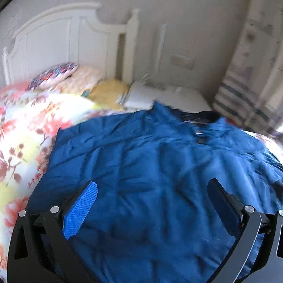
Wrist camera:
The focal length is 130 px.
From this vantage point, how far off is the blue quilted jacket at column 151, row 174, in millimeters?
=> In this image, the depth of the blue quilted jacket at column 151, row 174 is roughly 149 millimeters.
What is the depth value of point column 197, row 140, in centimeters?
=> Relative to the camera, point column 197, row 140 sits at a depth of 23.8 centimeters.
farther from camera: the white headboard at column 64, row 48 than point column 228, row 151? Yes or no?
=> Yes
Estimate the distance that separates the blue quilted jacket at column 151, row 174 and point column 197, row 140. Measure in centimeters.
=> The distance from the blue quilted jacket at column 151, row 174 to point column 197, row 140 is 13.6 centimeters.
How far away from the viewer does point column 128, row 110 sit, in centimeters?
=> The depth of point column 128, row 110 is 64.4 centimeters.
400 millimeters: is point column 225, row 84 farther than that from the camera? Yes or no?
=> Yes
